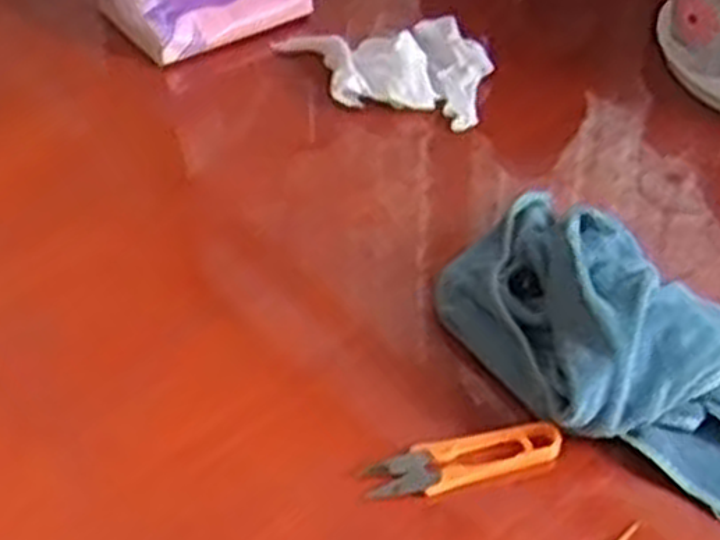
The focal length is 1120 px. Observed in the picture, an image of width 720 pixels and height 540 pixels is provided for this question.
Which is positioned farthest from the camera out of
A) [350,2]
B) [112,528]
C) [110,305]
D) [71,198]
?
[350,2]

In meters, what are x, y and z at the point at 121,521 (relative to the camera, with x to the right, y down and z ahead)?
(-0.099, 0.105, 0.477)

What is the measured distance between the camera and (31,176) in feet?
2.158

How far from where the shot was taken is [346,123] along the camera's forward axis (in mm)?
690

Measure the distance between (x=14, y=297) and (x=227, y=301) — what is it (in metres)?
0.108

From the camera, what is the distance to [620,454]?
1.670 feet

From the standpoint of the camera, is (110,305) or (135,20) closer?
(110,305)

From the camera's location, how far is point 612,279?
0.518 meters

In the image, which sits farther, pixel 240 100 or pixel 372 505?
pixel 240 100

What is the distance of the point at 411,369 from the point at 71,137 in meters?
0.264

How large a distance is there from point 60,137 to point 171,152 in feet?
0.221

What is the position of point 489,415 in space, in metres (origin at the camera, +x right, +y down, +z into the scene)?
(0.062, 0.069, 0.530)

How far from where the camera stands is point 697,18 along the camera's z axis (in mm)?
718

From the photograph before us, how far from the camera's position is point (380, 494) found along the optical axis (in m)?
0.493

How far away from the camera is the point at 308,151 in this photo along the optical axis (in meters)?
0.680

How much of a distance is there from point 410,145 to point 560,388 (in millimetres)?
231

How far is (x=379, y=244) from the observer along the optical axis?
64.0cm

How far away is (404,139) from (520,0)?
32.4 centimetres

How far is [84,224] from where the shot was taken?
633 mm

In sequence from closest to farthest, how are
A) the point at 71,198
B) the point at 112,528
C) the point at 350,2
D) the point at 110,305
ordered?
the point at 112,528
the point at 110,305
the point at 71,198
the point at 350,2

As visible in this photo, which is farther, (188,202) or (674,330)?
(188,202)

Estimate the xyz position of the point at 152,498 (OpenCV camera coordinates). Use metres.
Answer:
(-0.088, 0.097, 0.485)

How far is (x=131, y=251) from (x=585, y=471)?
0.888 ft
